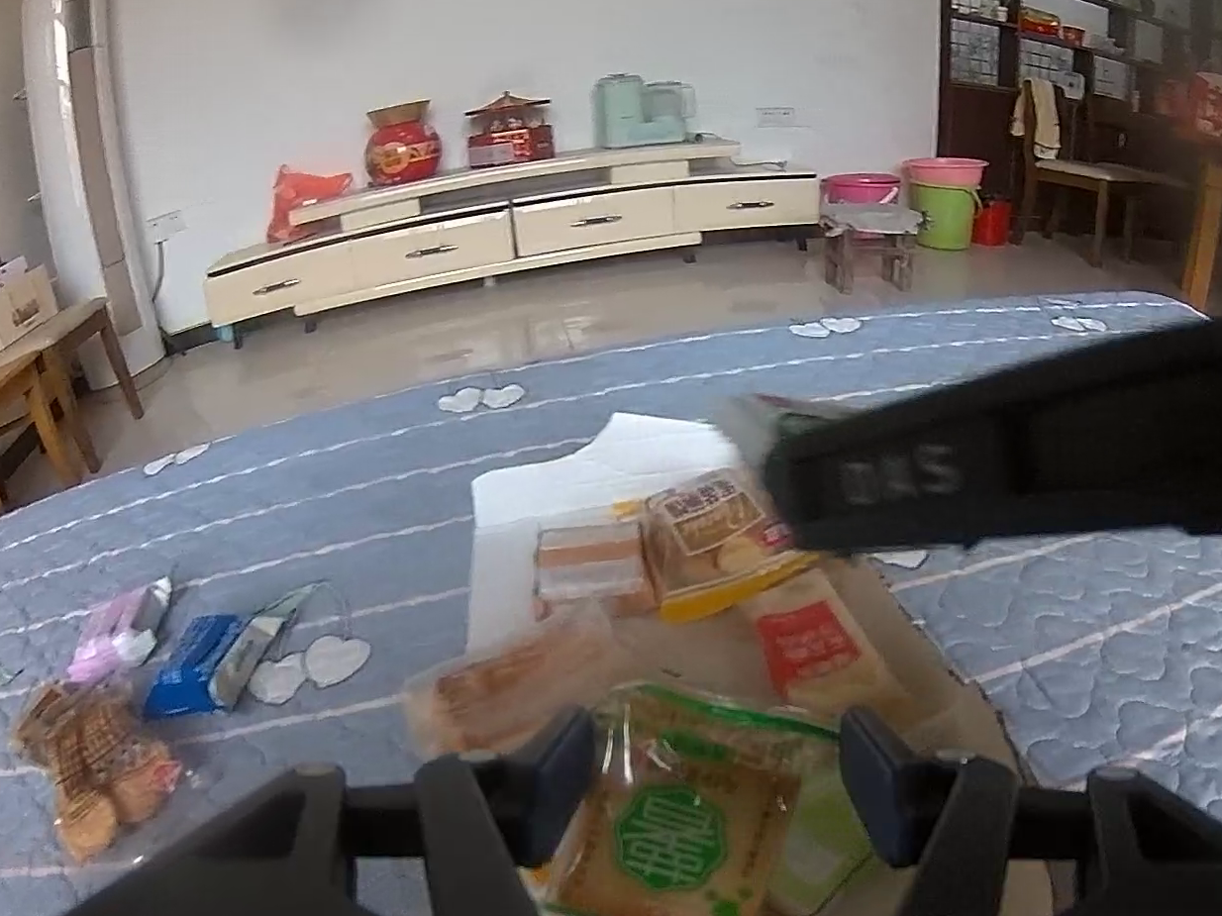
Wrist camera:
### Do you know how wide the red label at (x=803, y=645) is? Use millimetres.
28 millimetres.

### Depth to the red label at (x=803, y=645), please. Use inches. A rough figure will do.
10 inches.

